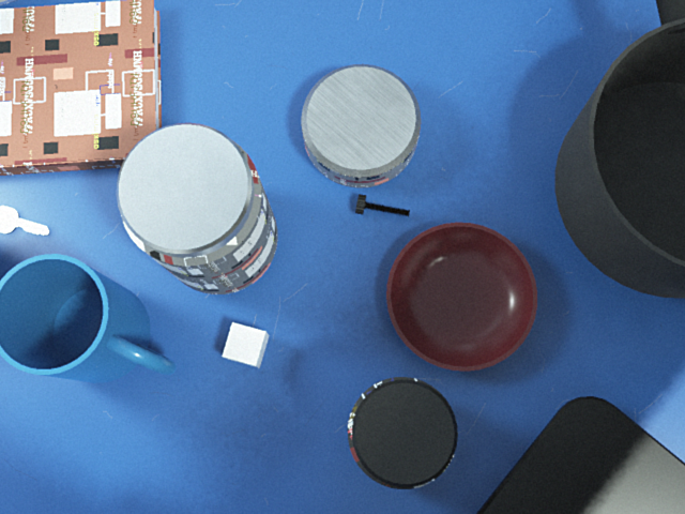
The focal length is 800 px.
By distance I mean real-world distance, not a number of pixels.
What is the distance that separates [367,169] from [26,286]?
238 mm

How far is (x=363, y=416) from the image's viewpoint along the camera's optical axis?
0.441m

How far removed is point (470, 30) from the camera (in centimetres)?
61.4

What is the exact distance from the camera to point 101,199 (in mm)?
591

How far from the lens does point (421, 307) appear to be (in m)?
0.567

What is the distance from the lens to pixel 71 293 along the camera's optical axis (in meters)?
0.567

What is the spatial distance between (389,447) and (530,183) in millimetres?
245

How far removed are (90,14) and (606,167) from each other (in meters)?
0.400

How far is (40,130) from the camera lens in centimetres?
58.2

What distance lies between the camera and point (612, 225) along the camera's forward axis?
1.640 ft

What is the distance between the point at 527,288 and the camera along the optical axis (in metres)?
0.557

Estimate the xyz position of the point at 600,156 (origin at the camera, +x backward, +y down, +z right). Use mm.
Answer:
(-588, -73, 189)

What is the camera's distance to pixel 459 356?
0.553m

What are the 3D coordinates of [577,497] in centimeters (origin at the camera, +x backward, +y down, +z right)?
(-53.4, 16.0, 15.6)

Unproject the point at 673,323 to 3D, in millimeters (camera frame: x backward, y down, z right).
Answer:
(-567, 47, 233)
